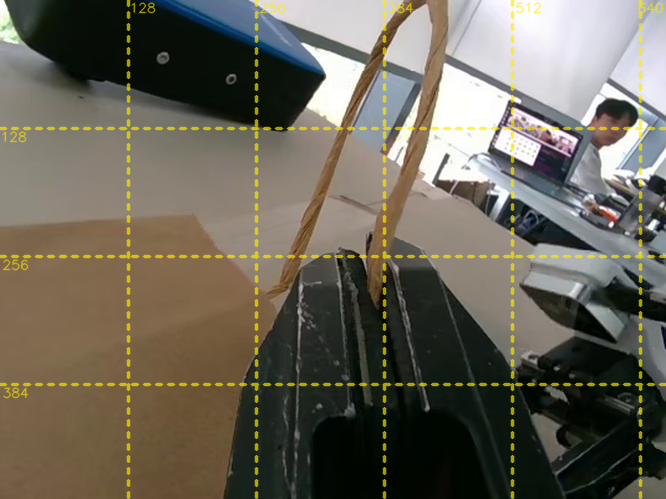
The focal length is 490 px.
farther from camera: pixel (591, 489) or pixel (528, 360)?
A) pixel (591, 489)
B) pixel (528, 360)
B
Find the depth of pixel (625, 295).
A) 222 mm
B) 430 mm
A
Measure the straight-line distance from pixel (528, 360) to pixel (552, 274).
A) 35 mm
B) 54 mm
B
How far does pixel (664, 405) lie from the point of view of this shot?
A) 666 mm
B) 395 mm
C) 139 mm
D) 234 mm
D
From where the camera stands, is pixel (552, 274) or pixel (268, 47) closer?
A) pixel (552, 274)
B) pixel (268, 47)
A
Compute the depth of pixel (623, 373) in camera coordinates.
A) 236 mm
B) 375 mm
A
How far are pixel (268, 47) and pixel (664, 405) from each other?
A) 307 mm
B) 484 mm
B
